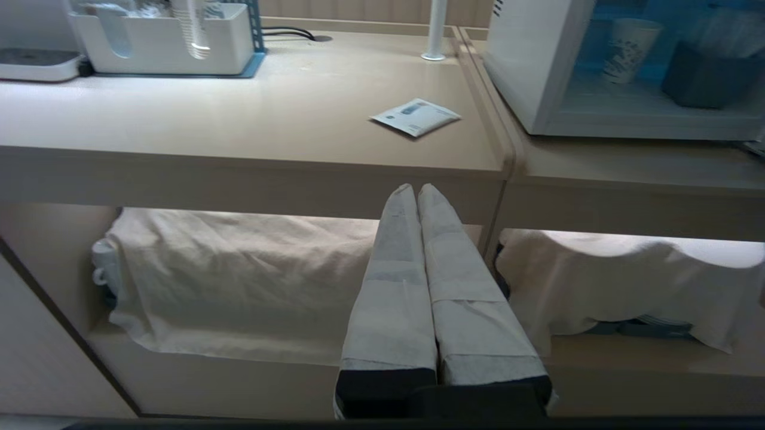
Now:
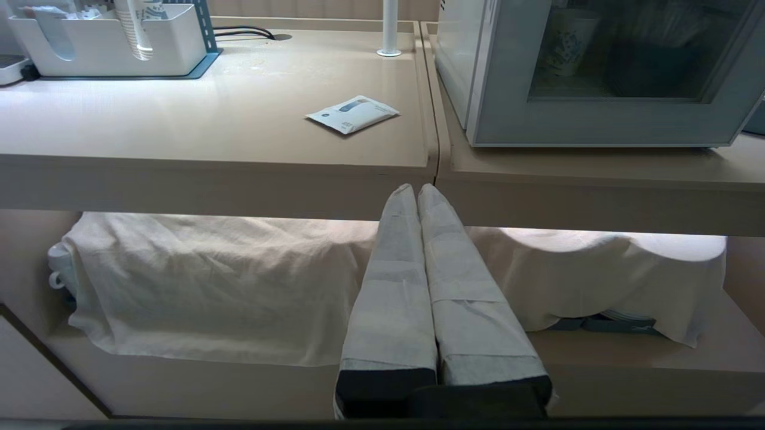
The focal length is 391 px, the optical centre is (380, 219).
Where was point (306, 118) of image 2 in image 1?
[371, 120]
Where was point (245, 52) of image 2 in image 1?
[290, 52]
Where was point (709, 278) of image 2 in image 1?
[750, 285]
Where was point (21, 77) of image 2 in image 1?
[78, 74]
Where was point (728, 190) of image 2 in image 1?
out of view
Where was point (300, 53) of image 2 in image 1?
[346, 55]
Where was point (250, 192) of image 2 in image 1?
[321, 192]
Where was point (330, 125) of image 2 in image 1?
[398, 127]
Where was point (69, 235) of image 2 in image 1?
[113, 232]
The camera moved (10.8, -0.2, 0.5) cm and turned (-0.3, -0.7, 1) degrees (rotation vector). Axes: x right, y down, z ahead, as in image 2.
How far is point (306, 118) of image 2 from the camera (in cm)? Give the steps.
In image 1: (371, 120)
Lens distortion: small
With the camera's turn undone = (371, 120) rotated by (0.3, 0.7, -1) degrees = (374, 118)
Shift in x = 374 − 306 = 68 px
Pixels from centre = 374 − 380 = -6 px
Depth = (focal length × move right − pixels from centre × move ahead) ÷ shift = (391 × 10.8 − (-6) × 0.5) ÷ 68 = (4222.8 − (-3)) ÷ 68 = 4225.8 ÷ 68 = 62.1 cm
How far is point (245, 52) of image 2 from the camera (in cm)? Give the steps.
In image 1: (290, 52)
Lens distortion: small
With the camera's turn undone = (290, 52) rotated by (0.3, 0.7, -1) degrees = (292, 52)
Shift in x = 292 − 245 = 47 px
Pixels from centre = 292 − 380 = -88 px
Depth = (focal length × move right − pixels from centre × move ahead) ÷ shift = (391 × 10.8 − (-88) × 0.5) ÷ 47 = (4222.8 − (-44)) ÷ 47 = 4266.8 ÷ 47 = 90.8 cm
